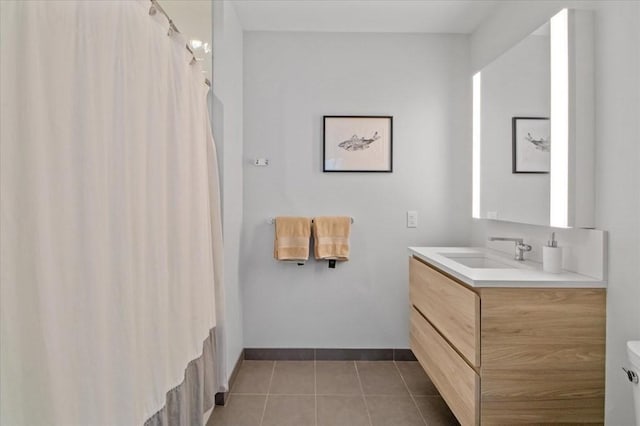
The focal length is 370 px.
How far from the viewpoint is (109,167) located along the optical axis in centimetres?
91

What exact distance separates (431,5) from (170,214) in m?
2.15

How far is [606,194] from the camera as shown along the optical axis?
1.53 m

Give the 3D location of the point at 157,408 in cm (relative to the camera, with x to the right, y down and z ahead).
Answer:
(-51, 61, 115)

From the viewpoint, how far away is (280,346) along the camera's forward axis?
2.80 metres

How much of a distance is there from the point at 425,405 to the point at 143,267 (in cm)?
189

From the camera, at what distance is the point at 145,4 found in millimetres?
1143

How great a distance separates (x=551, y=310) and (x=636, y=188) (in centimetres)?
57

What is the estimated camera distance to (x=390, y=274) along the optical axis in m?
2.82

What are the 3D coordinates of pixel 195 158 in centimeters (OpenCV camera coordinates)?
(-53, -23, 155)

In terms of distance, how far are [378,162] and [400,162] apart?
0.17m

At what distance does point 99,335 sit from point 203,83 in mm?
1284

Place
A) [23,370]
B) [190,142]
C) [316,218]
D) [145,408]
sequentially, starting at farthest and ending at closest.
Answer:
[316,218] → [190,142] → [145,408] → [23,370]

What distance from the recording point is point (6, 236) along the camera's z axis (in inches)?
25.3

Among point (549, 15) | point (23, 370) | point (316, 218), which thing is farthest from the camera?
point (316, 218)

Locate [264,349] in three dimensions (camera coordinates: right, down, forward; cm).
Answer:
(-42, 104, 279)

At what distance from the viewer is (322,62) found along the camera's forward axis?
277cm

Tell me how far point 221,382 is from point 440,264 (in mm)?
1419

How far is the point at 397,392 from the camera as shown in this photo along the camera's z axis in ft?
7.67

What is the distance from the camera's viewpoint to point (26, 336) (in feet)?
2.21

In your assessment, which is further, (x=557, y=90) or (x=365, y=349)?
(x=365, y=349)

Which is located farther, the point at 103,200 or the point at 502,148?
the point at 502,148

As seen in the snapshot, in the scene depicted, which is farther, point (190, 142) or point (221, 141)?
point (221, 141)
